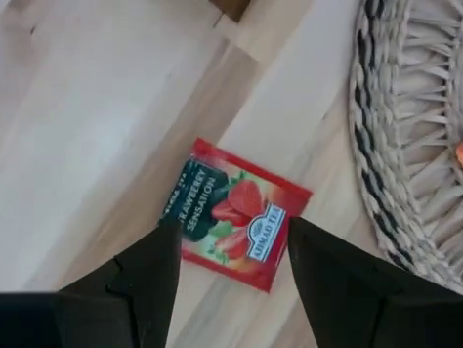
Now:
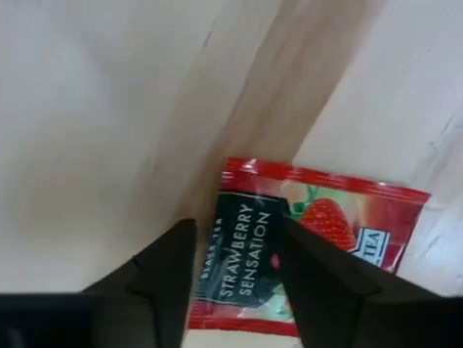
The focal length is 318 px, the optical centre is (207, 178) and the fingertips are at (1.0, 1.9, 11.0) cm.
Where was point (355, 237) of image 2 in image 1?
[264, 208]
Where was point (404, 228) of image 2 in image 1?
[295, 211]
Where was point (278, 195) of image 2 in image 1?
[222, 170]
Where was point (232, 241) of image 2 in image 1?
[189, 191]
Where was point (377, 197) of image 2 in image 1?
[281, 188]
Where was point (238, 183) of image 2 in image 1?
[199, 157]
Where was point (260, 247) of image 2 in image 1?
[205, 200]
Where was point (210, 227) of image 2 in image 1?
[178, 177]
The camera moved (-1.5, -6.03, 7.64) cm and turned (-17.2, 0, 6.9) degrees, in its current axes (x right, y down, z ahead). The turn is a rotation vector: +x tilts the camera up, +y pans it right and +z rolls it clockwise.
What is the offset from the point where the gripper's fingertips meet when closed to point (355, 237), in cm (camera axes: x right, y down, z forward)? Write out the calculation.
Match in image 1: (264, 208)
Lens distortion: small
Corrected for the turn = (264, 208) rotated by (17.2, 0, -6.9) degrees = (263, 104)
Shift in y = 104 - 237 = -133 px
Pixels from centre = 104 - 178 = -74 px
Depth = (focal length * move down - pixels from centre * move ahead) / shift = (318 * (-6.03) - (-74) * 7.64) / (-133) = (-1917.54 - (-565.36)) / (-133) = -1352.18 / (-133) = 10.2 cm
Right of the camera = (x - centre x) * depth / focal length = (355 - 207) * 10.2 / 318 = 4.7 cm
Down from the camera = (y - centre y) * depth / focal length = (237 - 178) * 10.2 / 318 = 1.9 cm
From the fingertips = (right, down, depth) - fingertips = (4.7, 1.9, 10.2) - (1.0, 1.9, 11.0) = (3.7, 0.0, -0.8) cm
Is that point where the fingertips would close? maybe
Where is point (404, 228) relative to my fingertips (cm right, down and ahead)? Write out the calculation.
Match in image 1: (295, 211)
Lens distortion: small
Corrected for the turn = (295, 211) rotated by (17.2, 0, -6.9) degrees = (294, 104)
Shift in y = 104 - 228 = -124 px
Pixels from centre = 104 - 178 = -74 px
Depth = (focal length * move down - pixels from centre * move ahead) / shift = (318 * (-6.03) - (-74) * 7.64) / (-124) = (-1917.54 - (-565.36)) / (-124) = -1352.18 / (-124) = 10.9 cm
Right of the camera = (x - centre x) * depth / focal length = (404 - 207) * 10.9 / 318 = 6.8 cm
Down from the camera = (y - centre y) * depth / focal length = (228 - 178) * 10.9 / 318 = 1.7 cm
From the fingertips = (right, down, depth) - fingertips = (6.8, 1.7, 10.9) - (1.0, 1.9, 11.0) = (5.8, -0.2, -0.1) cm
Is that point where the fingertips would close? no
